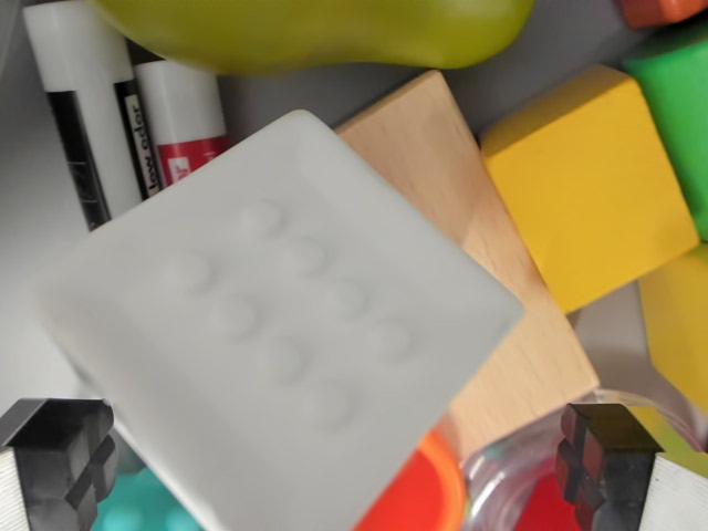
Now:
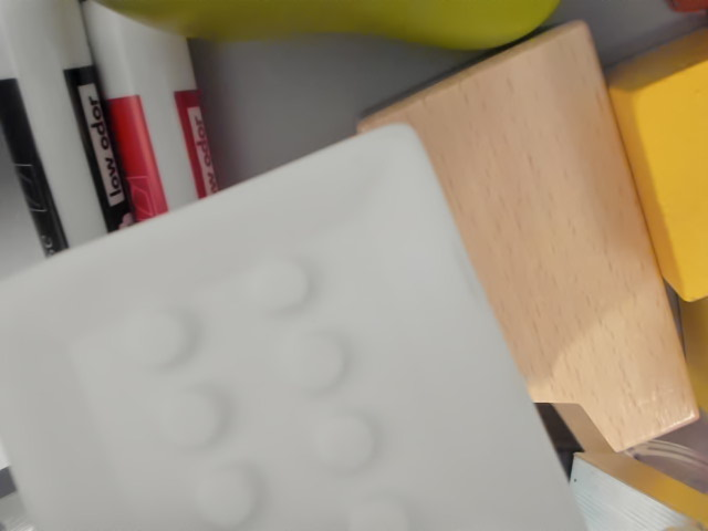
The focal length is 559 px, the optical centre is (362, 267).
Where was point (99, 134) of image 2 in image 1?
[140, 137]
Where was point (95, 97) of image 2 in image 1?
[137, 106]
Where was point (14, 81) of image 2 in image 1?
[73, 93]
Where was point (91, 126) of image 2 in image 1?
[134, 130]
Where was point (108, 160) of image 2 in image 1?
[147, 159]
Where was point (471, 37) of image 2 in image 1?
[449, 57]
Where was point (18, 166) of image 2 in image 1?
[72, 164]
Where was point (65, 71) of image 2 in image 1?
[114, 85]
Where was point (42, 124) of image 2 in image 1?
[95, 129]
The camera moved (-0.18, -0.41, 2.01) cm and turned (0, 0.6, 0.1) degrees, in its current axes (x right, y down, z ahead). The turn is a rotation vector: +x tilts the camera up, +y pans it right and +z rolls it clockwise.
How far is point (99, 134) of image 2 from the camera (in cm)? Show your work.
Match in image 1: (140, 137)
Lens distortion: small
With the camera's turn undone = (140, 137) rotated by (0, -0.6, -0.1) degrees = (133, 137)
Disparity in x = 133 − 99 = 34 px
Pixels from centre = 133 − 362 = -229 px
Depth = (focal length × move right − pixels from centre × move ahead) ÷ disparity = (559 × (-0.18) − (-229) × 2.01) ÷ 34 = (-100.62 − (-460.29)) ÷ 34 = 359.67 ÷ 34 = 10.6 cm
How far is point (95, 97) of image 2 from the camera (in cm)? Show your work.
Match in image 1: (137, 106)
Lens distortion: small
With the camera's turn undone = (137, 106) rotated by (0, -0.6, -0.1) degrees = (130, 106)
Disparity in x = 130 − 95 = 35 px
Pixels from centre = 130 − 362 = -232 px
Depth = (focal length × move right − pixels from centre × move ahead) ÷ disparity = (559 × (-0.18) − (-232) × 2.01) ÷ 35 = (-100.62 − (-466.32)) ÷ 35 = 365.7 ÷ 35 = 10.4 cm
